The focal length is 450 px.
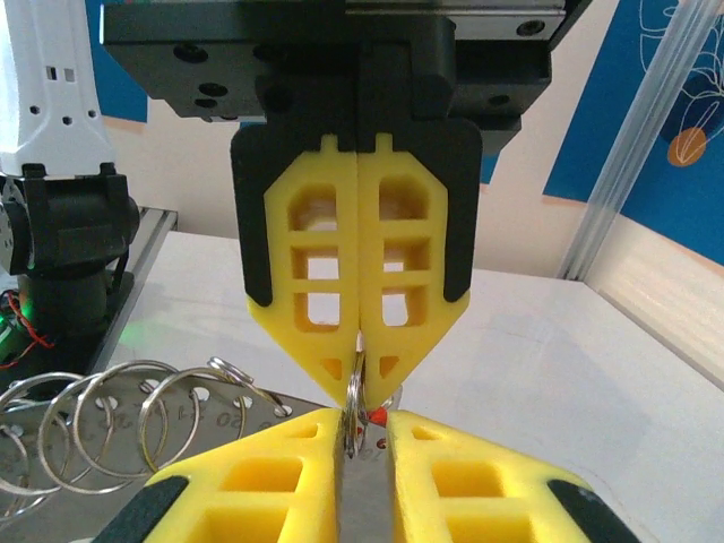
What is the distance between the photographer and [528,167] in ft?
2.478

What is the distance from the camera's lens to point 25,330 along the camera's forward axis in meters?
0.358

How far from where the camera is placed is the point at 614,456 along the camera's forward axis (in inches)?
15.83

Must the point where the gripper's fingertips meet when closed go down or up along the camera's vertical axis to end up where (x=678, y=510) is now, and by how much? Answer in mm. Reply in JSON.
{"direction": "down", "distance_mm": 162}

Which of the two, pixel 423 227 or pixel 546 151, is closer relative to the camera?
pixel 423 227

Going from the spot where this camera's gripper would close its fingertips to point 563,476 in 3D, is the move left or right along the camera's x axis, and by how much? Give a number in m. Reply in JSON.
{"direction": "right", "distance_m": 0.029}

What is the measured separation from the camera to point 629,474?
1.263 feet

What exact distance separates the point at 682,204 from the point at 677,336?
203 mm

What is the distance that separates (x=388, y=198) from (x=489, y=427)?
0.358 meters

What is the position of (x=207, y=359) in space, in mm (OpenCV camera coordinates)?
(-137, 79, 400)

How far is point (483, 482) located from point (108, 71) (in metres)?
0.676

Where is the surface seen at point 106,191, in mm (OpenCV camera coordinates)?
(-189, -60, 331)

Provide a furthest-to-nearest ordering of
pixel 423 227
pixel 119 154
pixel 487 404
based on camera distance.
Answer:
1. pixel 119 154
2. pixel 487 404
3. pixel 423 227

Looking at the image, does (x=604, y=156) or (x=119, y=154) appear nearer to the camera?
(x=119, y=154)

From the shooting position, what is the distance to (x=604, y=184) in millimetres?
786

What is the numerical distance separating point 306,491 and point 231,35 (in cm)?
8.1

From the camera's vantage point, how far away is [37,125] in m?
0.291

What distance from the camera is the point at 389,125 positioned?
88mm

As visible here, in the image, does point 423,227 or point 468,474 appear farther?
point 423,227

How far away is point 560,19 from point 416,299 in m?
0.068

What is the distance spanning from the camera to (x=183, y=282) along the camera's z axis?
0.506 meters

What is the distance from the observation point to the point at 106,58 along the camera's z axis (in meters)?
0.564

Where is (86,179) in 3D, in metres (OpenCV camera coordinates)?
(-0.198, -0.067, 0.320)

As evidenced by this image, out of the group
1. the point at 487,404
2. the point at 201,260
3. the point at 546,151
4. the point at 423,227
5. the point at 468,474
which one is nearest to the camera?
the point at 468,474

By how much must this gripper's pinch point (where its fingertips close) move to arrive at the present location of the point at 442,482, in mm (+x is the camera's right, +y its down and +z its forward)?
(12, 0, -24)

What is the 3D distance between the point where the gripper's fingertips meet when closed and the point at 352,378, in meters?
0.013

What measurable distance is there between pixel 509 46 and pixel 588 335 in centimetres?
59.5
